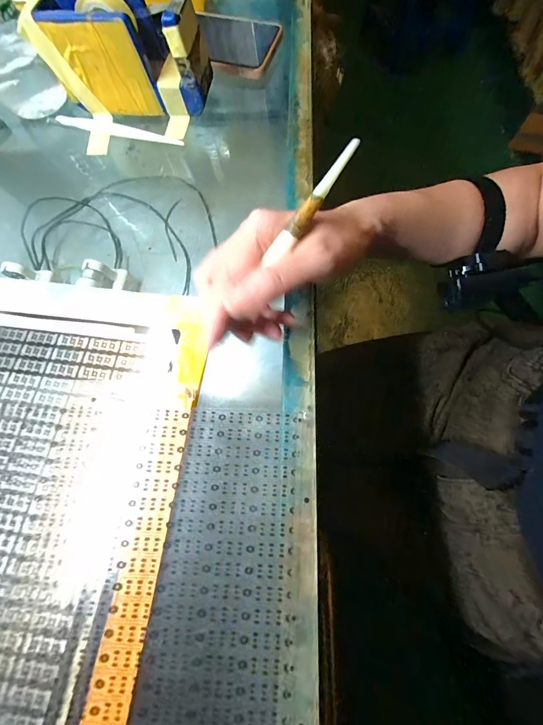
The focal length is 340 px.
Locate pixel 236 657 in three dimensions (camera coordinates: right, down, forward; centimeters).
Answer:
(-1.6, 15.0, 20.3)

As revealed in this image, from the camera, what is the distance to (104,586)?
0.21 meters

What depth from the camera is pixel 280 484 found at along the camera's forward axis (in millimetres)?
217

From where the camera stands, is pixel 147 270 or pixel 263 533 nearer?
pixel 263 533

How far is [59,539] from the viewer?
0.22 m

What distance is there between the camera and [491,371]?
1.153 feet

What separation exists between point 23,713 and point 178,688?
0.08 metres

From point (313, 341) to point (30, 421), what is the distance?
195mm

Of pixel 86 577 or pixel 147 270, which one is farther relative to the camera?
pixel 147 270

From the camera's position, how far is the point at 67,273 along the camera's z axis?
484mm

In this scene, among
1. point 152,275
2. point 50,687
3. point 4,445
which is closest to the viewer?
point 50,687

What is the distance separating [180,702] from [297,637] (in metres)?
0.07

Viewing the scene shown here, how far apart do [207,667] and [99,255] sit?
1.548 ft

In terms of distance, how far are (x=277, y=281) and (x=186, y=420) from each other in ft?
0.37

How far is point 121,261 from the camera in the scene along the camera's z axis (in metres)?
0.48

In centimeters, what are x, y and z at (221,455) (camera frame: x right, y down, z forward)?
(-2.9, 5.4, 22.3)

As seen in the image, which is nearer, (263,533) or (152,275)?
(263,533)

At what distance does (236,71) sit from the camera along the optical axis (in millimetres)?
314

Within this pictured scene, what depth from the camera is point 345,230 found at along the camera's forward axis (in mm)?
188

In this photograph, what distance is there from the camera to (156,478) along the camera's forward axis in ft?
0.74

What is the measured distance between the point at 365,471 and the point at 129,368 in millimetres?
307

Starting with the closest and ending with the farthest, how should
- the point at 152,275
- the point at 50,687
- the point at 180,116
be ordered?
the point at 50,687, the point at 180,116, the point at 152,275

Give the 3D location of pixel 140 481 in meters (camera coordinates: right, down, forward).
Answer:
(-0.078, 0.068, 0.224)
